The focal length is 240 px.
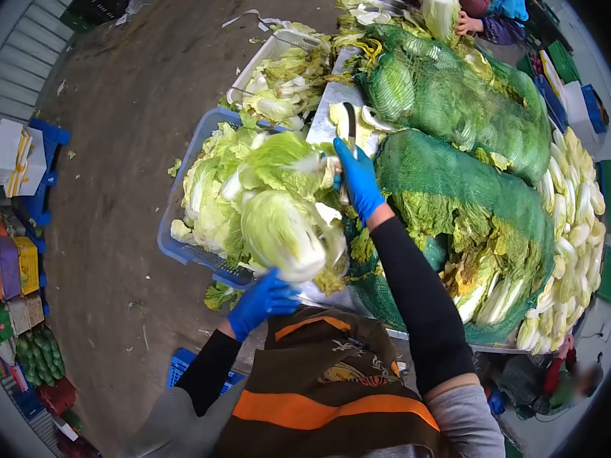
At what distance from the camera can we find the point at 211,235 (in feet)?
2.488

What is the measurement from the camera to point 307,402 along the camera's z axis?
18.3 cm

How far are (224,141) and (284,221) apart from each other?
0.550 meters

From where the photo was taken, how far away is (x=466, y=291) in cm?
49.8

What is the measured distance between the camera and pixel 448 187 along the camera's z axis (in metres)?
0.411

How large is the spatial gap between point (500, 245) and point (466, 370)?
1.167 ft

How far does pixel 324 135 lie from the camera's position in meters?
0.560

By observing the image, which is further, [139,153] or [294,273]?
[139,153]

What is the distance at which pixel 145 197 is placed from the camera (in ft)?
4.163

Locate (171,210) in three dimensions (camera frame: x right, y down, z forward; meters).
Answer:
(-0.498, -0.066, 0.772)

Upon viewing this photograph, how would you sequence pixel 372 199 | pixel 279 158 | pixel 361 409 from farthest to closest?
pixel 279 158, pixel 372 199, pixel 361 409

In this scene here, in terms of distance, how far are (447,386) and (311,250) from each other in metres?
0.321

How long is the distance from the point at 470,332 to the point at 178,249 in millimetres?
997

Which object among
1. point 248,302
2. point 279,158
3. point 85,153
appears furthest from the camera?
point 85,153

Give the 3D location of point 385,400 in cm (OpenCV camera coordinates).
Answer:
(8.8, 17.9, 18.6)

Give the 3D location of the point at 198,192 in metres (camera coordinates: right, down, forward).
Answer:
(-0.358, -0.124, 0.727)

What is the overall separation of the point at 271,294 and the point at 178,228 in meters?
0.517

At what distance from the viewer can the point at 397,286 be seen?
0.331 metres

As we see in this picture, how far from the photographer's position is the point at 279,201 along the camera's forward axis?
487 millimetres

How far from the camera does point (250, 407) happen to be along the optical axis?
177 millimetres

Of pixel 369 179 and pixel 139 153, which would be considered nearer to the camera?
pixel 369 179

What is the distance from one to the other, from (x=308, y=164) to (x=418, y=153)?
0.237 metres

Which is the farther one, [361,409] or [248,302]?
[248,302]
